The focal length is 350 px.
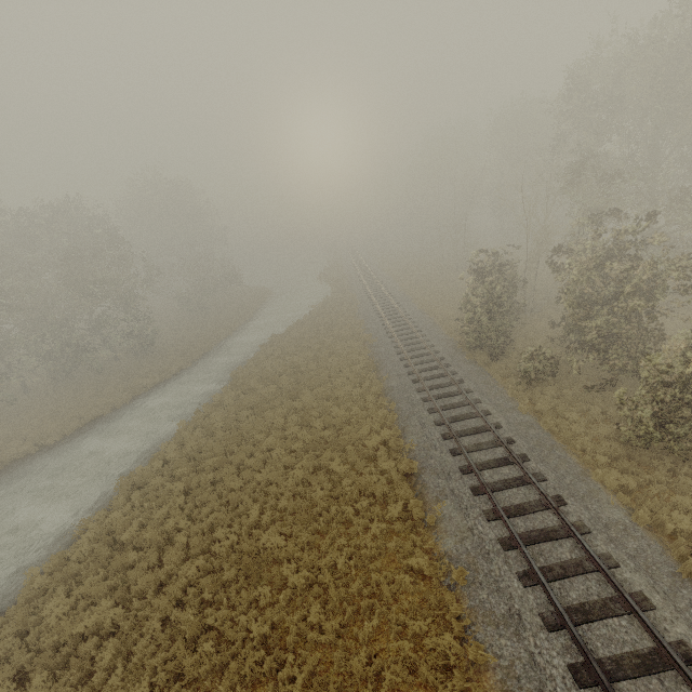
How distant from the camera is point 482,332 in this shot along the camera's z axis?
19.6 meters

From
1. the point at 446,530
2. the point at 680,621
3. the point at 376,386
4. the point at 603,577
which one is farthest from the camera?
the point at 376,386

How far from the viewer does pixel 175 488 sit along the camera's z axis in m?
15.7

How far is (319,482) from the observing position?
14.1 metres

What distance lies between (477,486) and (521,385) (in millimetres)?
7440

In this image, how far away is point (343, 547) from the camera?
11.3 metres

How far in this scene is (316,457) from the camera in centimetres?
1568

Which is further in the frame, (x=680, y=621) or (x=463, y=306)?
(x=463, y=306)

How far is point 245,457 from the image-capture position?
16344mm

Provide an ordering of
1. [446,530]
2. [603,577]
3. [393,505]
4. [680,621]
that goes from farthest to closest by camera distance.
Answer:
1. [393,505]
2. [446,530]
3. [603,577]
4. [680,621]

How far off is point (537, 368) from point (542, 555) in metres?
9.60

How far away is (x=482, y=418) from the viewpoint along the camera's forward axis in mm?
14891

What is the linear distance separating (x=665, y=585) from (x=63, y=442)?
95.1 ft

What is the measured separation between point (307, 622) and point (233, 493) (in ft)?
19.2

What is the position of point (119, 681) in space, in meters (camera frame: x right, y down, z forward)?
(-5.90, 8.75, 9.02)

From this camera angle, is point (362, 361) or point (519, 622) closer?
point (519, 622)

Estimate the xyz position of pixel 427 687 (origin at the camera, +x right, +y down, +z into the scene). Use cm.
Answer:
(187, 780, 791)

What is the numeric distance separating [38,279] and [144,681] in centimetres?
3207

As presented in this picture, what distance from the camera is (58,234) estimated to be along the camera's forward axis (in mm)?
27844

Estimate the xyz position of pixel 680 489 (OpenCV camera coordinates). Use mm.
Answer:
(10495, 4493, 10852)

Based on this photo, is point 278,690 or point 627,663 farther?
point 278,690
